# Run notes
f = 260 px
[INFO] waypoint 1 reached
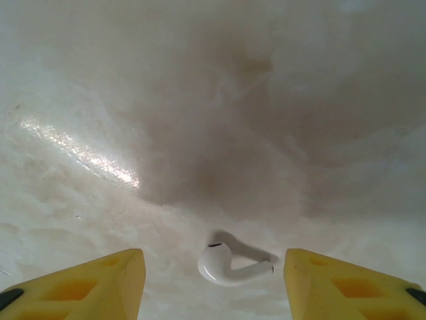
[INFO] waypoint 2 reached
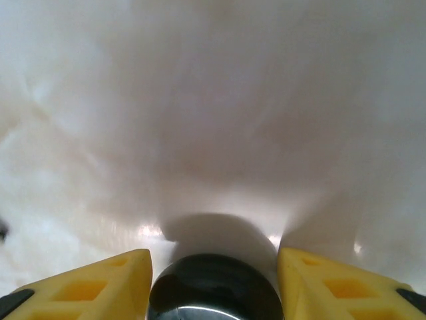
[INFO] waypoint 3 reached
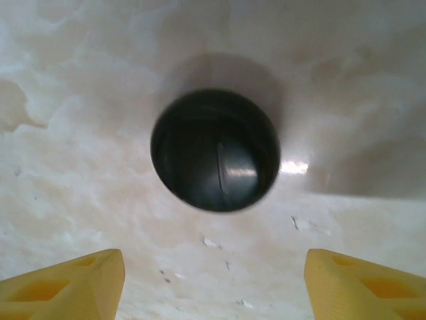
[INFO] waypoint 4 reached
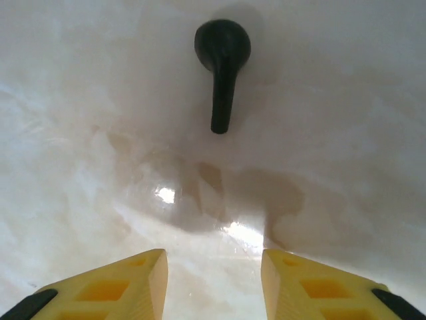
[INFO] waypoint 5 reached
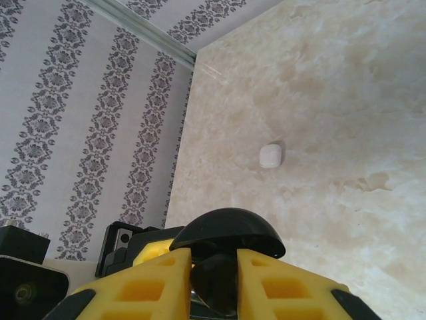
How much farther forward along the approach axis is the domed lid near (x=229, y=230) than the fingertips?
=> 0.5cm
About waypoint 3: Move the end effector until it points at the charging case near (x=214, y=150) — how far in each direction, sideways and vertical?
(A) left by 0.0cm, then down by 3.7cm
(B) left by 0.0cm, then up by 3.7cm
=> B
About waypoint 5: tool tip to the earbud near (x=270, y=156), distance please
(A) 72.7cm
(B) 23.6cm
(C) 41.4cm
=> C
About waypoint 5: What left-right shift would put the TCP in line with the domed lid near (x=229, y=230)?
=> Right by 0.5cm
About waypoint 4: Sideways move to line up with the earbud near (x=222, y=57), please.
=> Right by 0.2cm
